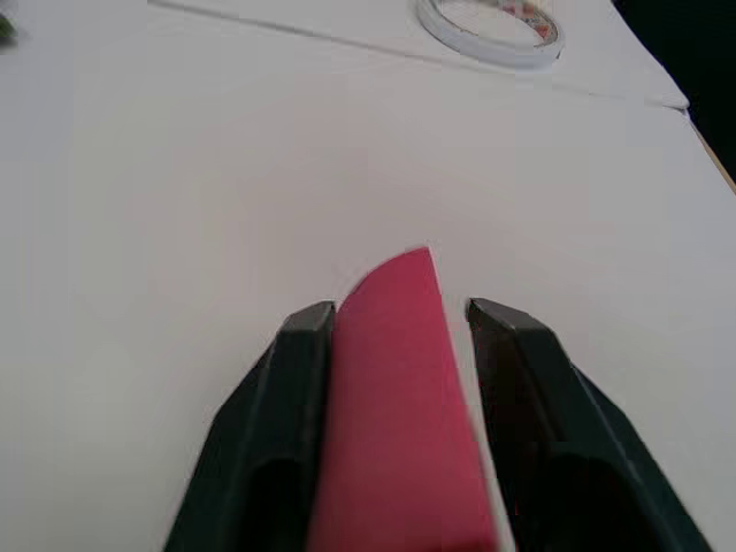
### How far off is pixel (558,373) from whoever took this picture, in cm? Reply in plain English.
I'd estimate 6.4 cm.

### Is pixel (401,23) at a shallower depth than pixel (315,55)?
no

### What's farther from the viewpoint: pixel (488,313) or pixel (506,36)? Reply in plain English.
Pixel (506,36) is the farther one.

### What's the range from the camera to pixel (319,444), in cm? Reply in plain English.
About 6.3 cm.

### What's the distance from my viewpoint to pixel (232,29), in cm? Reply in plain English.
Close to 22.4 cm.

